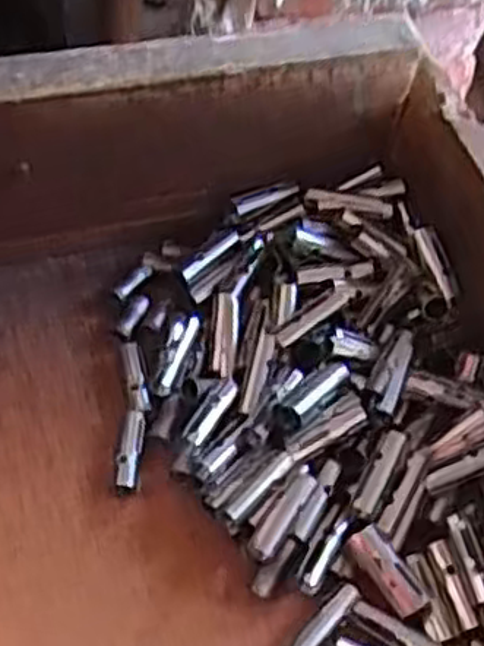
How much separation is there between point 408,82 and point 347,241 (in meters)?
0.078

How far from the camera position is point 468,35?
3.003 ft

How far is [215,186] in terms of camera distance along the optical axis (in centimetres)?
46.9

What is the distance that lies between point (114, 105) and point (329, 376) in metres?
0.145

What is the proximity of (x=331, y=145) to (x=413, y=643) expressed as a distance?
0.758 ft

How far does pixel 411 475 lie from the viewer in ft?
1.326

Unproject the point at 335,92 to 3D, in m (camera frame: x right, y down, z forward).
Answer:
(0.042, -0.103, 0.439)

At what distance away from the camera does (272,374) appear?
419mm

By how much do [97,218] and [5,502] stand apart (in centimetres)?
14.4

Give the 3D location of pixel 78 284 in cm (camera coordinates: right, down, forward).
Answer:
(-8.0, -1.9, 46.7)

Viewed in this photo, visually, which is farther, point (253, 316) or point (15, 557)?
point (253, 316)

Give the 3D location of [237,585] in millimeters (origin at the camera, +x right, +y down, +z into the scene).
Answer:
(-2, 105, 385)

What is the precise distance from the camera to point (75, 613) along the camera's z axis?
37.4 cm

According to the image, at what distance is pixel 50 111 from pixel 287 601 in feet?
0.726

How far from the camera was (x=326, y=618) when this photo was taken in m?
0.372

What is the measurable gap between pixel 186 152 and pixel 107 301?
80 mm

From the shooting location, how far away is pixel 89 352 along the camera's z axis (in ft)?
1.459

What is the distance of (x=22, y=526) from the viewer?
0.394 m

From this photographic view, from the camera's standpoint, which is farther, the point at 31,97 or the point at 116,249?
the point at 116,249

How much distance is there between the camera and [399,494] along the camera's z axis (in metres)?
0.396
